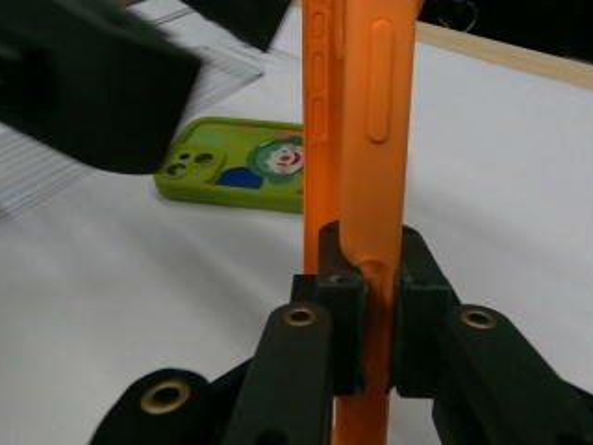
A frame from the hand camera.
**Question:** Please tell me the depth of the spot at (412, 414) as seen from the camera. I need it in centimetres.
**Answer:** approximately 16.1 cm

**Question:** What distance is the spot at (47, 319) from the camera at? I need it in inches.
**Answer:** approximately 8.2 in

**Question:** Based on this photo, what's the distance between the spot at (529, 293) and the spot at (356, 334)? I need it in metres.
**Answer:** approximately 0.157 m

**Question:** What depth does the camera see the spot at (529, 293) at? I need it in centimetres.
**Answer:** approximately 19.2 cm

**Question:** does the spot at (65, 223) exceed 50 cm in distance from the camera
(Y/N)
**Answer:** N

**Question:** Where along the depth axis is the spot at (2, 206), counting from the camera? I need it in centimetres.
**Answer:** approximately 27.0 cm

